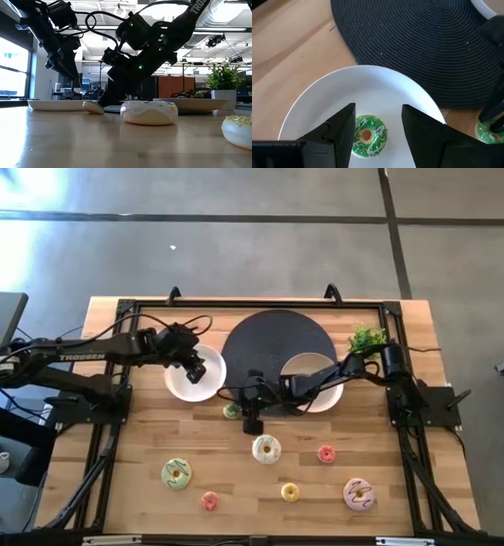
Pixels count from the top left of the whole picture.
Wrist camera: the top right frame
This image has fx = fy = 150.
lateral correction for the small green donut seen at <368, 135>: Left
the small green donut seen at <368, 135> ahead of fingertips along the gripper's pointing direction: 48 mm
